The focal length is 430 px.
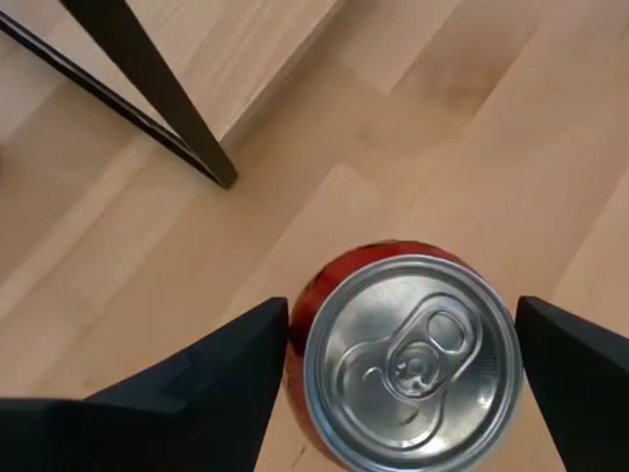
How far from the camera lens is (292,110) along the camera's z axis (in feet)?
0.766

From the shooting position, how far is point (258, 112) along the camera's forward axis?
0.232 metres

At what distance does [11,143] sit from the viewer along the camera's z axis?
0.751 ft

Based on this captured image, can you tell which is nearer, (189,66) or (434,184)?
(189,66)

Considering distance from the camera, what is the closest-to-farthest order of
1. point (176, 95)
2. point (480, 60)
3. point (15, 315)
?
point (176, 95), point (15, 315), point (480, 60)

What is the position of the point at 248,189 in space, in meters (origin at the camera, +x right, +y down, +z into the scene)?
(-0.034, -0.024, 0.227)

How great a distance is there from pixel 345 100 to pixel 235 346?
18.6cm

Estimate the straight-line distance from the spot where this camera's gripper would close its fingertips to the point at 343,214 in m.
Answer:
0.122

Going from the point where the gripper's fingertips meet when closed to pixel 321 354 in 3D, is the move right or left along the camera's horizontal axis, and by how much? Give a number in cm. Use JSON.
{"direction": "left", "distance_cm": 2.0}

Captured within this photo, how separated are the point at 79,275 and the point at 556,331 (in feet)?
0.703

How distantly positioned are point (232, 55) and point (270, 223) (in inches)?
3.19

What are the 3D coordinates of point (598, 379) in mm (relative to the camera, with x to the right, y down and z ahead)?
(49, 25, 68)

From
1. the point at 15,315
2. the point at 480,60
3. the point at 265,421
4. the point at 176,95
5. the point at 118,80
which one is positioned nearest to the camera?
the point at 265,421

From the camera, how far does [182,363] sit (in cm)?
7.2

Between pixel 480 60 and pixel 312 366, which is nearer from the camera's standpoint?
pixel 312 366

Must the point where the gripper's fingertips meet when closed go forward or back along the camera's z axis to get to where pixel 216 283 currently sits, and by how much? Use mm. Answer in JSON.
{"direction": "forward", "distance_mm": 112}

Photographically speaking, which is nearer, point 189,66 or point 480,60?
point 189,66

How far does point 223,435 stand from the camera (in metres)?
0.071

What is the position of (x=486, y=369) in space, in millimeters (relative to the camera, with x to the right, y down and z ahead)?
(41, 31, 96)

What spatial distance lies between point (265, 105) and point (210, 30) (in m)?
0.051

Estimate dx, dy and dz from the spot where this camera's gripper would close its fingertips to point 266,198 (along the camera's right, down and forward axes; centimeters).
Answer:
(-4.6, -4.0, 11.9)

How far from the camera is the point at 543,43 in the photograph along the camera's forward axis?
242 mm

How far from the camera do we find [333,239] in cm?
22.3

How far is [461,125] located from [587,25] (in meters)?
0.108

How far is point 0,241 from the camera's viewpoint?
0.221 metres

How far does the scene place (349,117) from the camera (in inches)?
9.18

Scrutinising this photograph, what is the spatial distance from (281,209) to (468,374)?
0.484 ft
